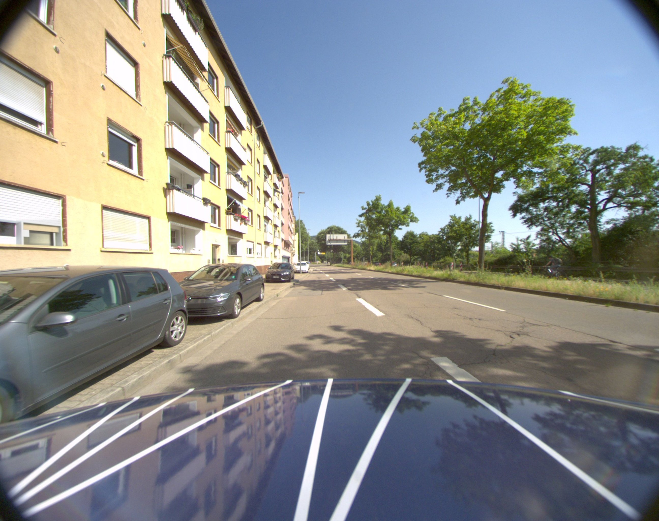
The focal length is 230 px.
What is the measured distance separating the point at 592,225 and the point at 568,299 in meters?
17.8

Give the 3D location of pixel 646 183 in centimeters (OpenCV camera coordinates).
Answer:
(2082, -527, 1527)

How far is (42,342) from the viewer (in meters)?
2.10

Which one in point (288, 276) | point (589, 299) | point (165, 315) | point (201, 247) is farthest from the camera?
point (288, 276)

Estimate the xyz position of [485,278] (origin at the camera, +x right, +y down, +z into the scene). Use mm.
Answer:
(7979, 820, 11956)

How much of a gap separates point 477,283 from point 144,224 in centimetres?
1531

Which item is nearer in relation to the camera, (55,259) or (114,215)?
(55,259)

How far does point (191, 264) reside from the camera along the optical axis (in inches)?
461

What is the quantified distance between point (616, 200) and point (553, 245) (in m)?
6.24

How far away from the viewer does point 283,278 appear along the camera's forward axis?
16270 millimetres

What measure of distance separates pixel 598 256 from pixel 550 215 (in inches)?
293

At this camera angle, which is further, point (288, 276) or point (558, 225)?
point (558, 225)

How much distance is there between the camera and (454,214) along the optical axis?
3429 centimetres

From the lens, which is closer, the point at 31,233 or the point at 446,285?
the point at 31,233

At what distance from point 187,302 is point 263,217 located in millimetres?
21023

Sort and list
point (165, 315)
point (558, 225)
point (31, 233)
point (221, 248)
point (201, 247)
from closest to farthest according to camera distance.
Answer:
point (165, 315) → point (31, 233) → point (201, 247) → point (221, 248) → point (558, 225)

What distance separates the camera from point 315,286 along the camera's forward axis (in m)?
15.4

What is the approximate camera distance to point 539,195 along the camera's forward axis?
20513mm

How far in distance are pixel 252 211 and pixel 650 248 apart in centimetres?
3176

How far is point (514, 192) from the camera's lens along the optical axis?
69.8ft

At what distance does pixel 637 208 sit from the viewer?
59.2 feet

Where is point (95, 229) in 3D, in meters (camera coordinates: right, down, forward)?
(-7.03, -1.00, 6.91)

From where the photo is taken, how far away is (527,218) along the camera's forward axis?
23.8 m
